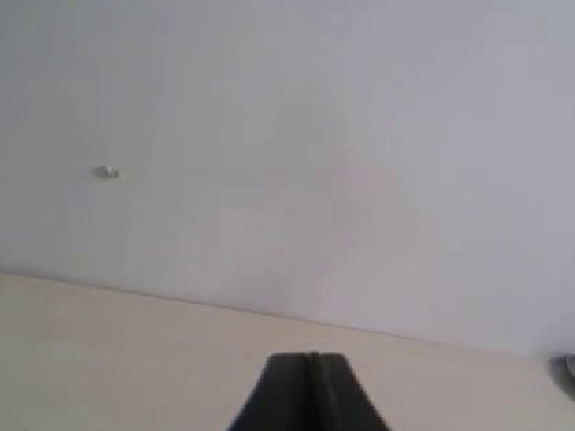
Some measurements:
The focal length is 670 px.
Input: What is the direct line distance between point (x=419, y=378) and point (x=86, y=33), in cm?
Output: 52.4 centimetres.
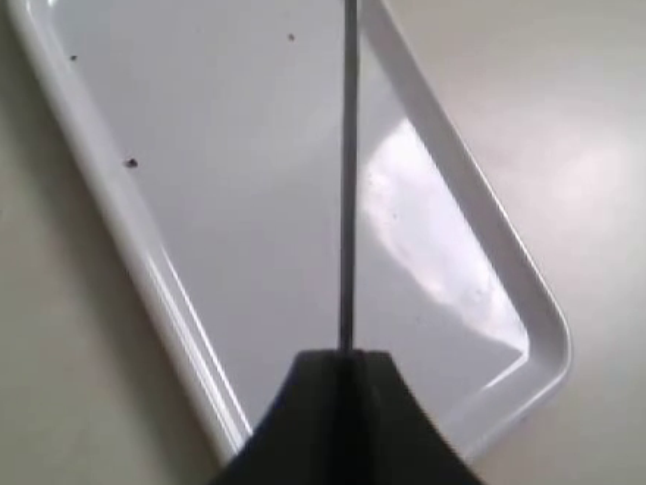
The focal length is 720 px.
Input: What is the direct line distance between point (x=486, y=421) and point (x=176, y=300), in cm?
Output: 15.0 centimetres.
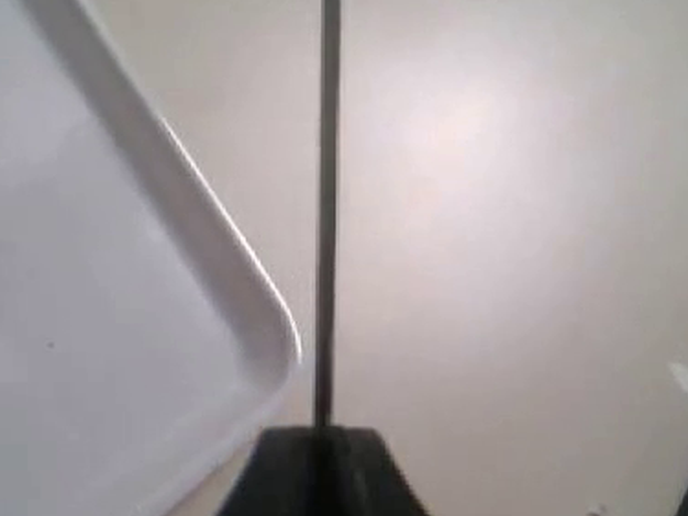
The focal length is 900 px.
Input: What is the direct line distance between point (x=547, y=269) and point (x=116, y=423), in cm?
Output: 25.2 centimetres.
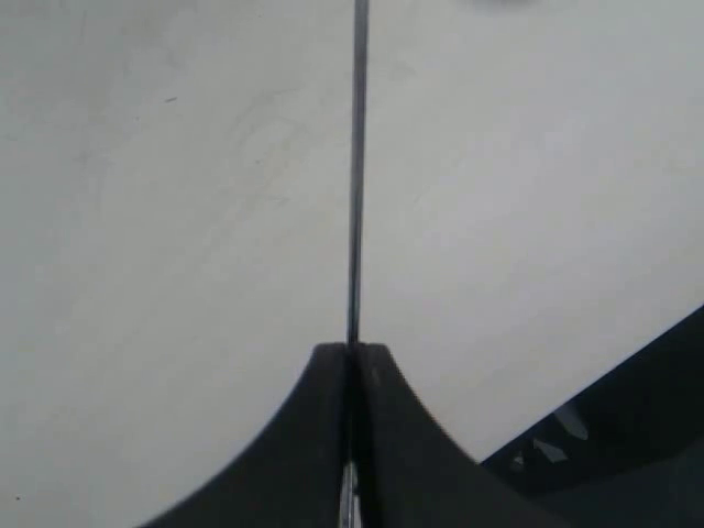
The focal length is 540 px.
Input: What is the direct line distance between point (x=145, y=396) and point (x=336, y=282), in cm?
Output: 11.8 centimetres.
